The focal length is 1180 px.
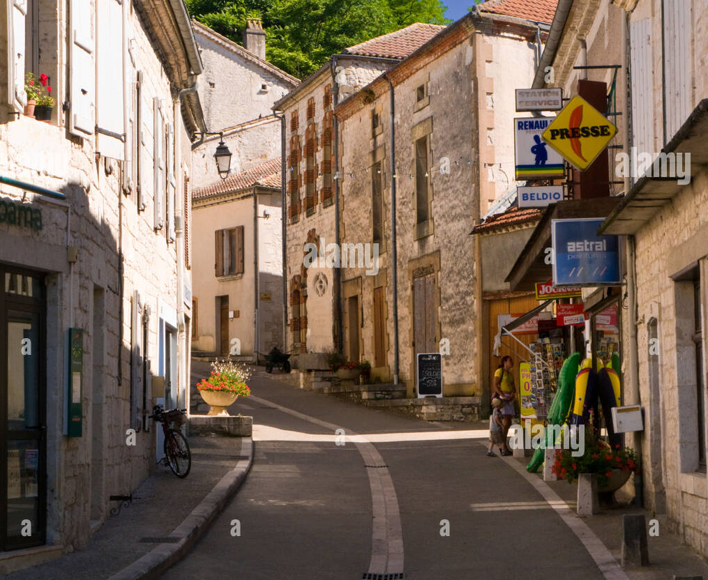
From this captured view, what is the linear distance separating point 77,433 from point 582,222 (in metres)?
6.11

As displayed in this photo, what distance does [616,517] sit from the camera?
39.0ft

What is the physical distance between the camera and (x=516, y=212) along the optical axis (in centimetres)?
2449

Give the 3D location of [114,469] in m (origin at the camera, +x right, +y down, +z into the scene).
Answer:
(-2.50, 1.87, 12.27)

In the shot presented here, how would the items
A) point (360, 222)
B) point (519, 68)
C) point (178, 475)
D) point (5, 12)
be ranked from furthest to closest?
point (360, 222), point (519, 68), point (178, 475), point (5, 12)

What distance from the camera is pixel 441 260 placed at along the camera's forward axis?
2726 cm

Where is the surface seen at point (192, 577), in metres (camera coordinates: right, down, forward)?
(-1.25, 2.22, 9.13)

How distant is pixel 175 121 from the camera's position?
19031mm

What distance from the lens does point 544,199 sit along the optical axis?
15.8 m

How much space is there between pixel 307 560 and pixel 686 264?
4081 millimetres

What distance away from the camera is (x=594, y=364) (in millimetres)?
13876

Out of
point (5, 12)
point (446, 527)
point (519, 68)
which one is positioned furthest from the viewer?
point (519, 68)

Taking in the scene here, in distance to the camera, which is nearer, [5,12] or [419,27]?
[5,12]

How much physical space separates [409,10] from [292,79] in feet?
28.8

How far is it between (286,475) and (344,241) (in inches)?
705

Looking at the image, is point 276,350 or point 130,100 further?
point 276,350

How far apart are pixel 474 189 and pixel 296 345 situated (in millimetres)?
12081

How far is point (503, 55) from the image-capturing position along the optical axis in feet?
84.8

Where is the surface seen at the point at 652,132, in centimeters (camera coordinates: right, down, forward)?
(287, -151, 1140)

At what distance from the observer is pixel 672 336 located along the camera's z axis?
427 inches

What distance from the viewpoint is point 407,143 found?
29296 millimetres

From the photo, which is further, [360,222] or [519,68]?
[360,222]

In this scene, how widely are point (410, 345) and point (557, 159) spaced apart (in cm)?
1297
